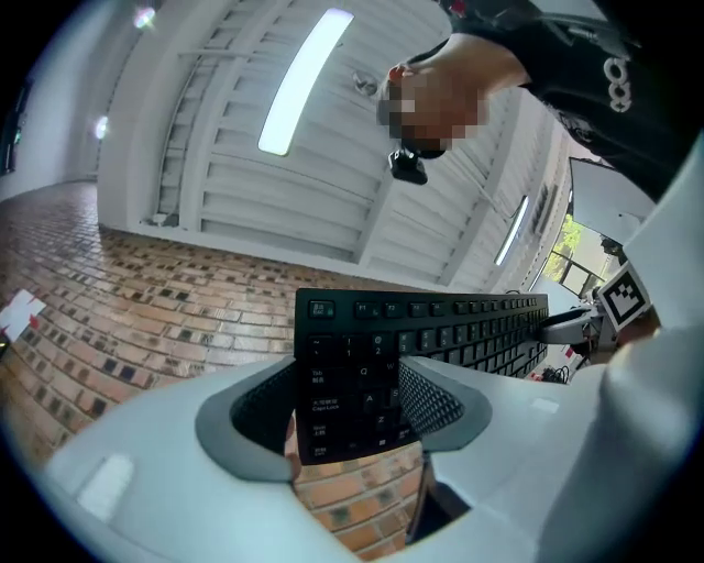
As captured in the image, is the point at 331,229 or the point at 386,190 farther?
the point at 331,229

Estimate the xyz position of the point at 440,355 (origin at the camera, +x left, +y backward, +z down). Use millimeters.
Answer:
(-64, -104, 55)

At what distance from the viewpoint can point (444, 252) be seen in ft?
6.987

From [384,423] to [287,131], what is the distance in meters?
1.163

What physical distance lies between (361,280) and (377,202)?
2.471 ft

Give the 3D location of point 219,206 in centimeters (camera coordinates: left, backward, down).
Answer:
(107.6, -109.2, -59.2)

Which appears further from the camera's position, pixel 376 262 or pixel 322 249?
pixel 376 262

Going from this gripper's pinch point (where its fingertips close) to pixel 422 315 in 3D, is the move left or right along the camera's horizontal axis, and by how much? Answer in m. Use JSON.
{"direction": "right", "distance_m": 0.041}

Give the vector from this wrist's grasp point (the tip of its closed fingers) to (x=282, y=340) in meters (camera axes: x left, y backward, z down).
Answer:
(0.246, -0.422, 0.162)

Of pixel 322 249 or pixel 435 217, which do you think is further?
pixel 435 217

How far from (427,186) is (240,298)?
1925 millimetres

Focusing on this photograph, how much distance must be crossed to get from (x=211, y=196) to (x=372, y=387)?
1.649 m

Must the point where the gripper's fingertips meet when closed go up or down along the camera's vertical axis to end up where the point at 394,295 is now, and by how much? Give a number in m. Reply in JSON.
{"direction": "up", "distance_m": 0.042}

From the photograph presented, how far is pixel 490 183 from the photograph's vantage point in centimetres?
174.1

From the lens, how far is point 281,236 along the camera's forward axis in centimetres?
138.4

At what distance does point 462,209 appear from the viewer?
1.865 meters

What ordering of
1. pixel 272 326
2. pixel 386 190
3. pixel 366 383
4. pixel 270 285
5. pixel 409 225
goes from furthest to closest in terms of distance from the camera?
pixel 409 225 > pixel 386 190 > pixel 270 285 > pixel 272 326 > pixel 366 383

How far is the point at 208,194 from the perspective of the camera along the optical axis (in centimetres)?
101.4

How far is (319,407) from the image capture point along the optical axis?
0.083 metres

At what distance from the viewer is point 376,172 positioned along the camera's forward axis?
1.363 m

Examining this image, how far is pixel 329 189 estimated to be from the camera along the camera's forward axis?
4.351ft

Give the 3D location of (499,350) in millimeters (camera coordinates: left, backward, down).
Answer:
(-142, -120, 69)

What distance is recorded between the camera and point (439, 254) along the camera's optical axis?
6.916 ft

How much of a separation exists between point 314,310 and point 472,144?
103.54 inches

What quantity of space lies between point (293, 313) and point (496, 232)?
11.073ft

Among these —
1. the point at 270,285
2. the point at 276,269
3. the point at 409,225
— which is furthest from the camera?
the point at 409,225

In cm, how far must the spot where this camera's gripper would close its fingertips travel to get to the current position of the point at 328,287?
87.7
